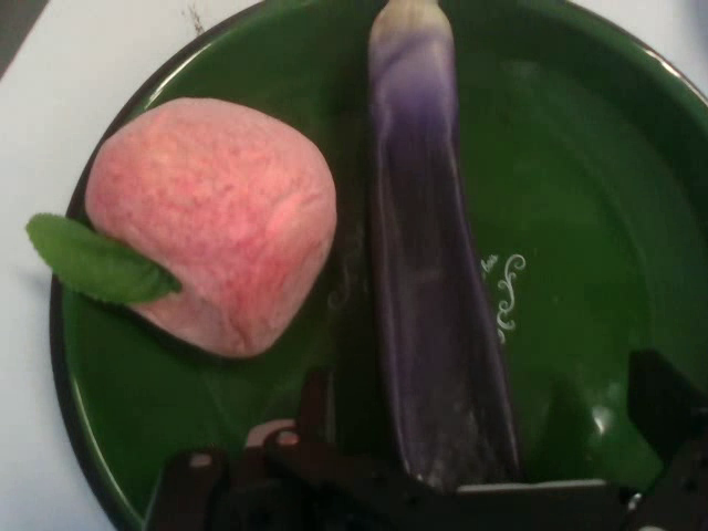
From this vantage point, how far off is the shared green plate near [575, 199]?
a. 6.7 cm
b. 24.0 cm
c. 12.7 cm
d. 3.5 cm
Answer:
b
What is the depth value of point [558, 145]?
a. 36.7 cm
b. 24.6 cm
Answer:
b
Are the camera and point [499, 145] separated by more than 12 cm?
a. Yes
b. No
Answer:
a
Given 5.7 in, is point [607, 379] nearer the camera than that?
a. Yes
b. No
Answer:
b
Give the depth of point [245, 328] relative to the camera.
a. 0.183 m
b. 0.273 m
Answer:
a
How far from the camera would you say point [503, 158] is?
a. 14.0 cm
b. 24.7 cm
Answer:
b
